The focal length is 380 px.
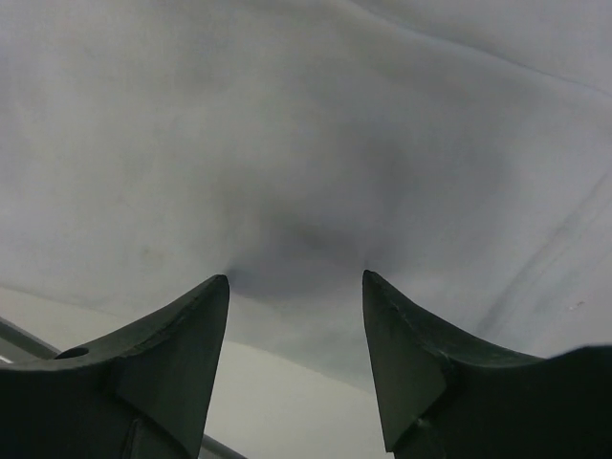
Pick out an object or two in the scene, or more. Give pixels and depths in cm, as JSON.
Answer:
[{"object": "white skirt", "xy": [306, 115], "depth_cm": 11.5}]

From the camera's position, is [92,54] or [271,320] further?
[271,320]

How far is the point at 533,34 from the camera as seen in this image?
0.314 feet

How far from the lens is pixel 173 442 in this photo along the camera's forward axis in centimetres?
8.7

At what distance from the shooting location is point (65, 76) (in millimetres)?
114

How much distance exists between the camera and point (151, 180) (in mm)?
135

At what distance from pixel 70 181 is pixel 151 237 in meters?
0.035

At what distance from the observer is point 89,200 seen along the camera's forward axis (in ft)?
0.472

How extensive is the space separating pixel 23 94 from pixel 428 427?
0.485ft

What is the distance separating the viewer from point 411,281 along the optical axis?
15.3 cm

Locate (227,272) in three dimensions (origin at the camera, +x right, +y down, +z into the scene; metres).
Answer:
(-0.034, 0.017, 0.160)

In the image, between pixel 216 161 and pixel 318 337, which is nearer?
pixel 216 161

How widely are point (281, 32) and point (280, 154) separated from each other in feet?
0.119

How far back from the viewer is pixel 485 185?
4.85 inches

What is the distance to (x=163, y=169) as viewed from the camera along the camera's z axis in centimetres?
13.2

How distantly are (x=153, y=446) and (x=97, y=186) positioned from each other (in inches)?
3.89

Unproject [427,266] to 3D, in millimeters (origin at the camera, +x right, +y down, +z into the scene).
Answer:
(47, 13, 147)

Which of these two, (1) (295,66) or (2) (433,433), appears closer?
(2) (433,433)
